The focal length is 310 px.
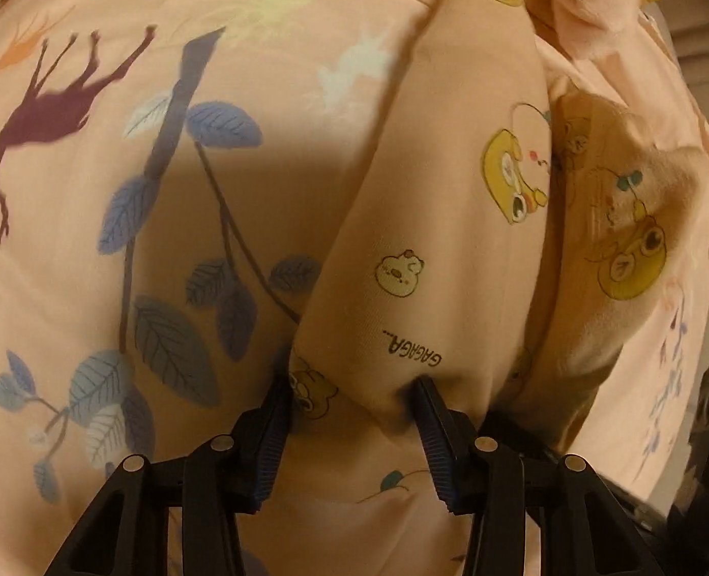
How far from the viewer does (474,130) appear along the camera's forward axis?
12.3 centimetres

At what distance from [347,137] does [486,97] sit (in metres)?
0.07

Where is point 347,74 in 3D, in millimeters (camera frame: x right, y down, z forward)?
(-3, -102, 125)

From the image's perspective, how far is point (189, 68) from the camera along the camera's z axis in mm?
98

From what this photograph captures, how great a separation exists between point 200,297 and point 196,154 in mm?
57

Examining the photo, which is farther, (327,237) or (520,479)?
(327,237)

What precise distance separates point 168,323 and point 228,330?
2.5 centimetres

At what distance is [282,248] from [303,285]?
0.02 meters

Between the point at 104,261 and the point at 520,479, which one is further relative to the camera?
the point at 104,261

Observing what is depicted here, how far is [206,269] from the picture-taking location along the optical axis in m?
0.11

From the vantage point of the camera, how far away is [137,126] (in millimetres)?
93

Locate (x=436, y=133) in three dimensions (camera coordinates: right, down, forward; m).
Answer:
(0.035, -0.067, 0.121)

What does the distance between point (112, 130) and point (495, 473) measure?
178 mm

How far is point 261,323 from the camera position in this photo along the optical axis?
0.401 feet

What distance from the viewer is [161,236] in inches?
4.05

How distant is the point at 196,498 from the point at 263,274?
86 mm

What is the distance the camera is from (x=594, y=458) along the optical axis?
10.68 inches

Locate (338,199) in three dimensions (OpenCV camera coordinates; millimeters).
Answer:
(-7, -37, 128)

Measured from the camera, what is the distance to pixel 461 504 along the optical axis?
6.3 cm

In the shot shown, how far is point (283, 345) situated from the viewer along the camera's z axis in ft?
0.41

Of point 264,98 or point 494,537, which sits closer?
point 494,537
